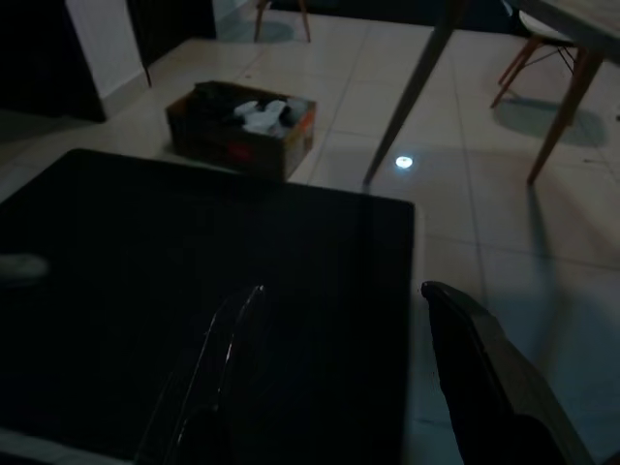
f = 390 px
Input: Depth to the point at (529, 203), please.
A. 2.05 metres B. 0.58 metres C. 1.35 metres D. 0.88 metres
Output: C.
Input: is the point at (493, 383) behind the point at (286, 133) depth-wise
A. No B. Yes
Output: A.
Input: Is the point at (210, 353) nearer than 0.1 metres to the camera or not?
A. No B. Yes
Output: B.
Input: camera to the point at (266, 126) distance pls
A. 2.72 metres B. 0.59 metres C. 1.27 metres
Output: C.
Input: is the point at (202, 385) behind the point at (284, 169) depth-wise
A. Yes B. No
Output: B.
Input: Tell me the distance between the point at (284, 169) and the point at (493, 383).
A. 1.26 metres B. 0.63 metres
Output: A.
